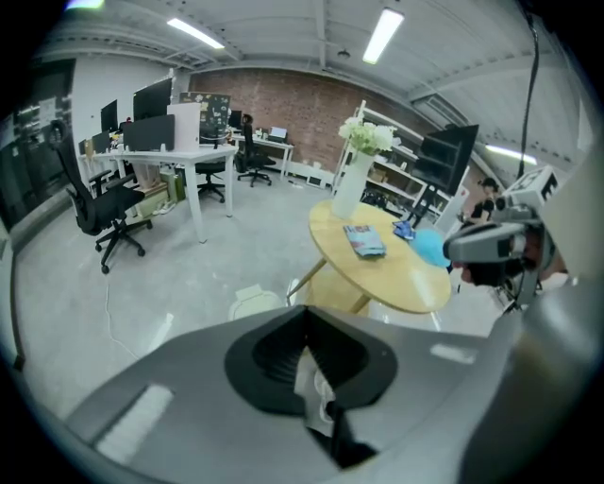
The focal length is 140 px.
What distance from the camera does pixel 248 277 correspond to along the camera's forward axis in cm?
101.3

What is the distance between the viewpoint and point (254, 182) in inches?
98.99

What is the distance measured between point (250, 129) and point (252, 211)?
1.403 m

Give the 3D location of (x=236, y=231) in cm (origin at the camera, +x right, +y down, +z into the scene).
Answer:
(-68.2, -5.0, 137.4)

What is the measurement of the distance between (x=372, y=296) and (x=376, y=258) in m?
0.133

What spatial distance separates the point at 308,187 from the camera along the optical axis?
3043mm

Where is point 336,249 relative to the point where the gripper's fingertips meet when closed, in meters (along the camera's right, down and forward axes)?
(0.080, -0.019, 0.260)

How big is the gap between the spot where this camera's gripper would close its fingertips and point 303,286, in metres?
1.018

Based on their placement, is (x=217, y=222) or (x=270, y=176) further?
(x=270, y=176)

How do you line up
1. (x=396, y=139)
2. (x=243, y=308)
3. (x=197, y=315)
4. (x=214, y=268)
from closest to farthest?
(x=243, y=308), (x=197, y=315), (x=214, y=268), (x=396, y=139)

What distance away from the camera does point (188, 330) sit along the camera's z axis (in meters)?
0.598

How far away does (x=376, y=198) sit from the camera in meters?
2.745

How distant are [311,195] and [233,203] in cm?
150.6

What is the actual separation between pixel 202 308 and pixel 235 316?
51.2 centimetres

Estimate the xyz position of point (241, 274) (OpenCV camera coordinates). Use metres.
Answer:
(-0.472, 0.293, 1.011)

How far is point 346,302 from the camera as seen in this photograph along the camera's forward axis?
734mm

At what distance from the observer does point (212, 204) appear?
1.636 metres

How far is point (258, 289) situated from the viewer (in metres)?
0.548

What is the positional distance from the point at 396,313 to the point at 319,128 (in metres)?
3.692

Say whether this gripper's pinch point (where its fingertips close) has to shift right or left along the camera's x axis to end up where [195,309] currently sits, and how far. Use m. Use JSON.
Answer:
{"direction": "left", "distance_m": 0.679}

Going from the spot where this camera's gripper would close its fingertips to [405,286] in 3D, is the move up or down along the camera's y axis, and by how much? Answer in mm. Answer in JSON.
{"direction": "down", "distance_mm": 78}

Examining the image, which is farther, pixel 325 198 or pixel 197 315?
pixel 325 198

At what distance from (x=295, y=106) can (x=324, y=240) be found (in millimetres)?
3714

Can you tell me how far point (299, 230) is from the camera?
5.476 feet

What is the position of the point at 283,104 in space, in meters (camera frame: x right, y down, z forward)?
(-0.453, -3.037, 2.572)

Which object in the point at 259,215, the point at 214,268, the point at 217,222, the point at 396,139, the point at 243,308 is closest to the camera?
the point at 243,308

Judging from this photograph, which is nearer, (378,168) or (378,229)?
(378,229)
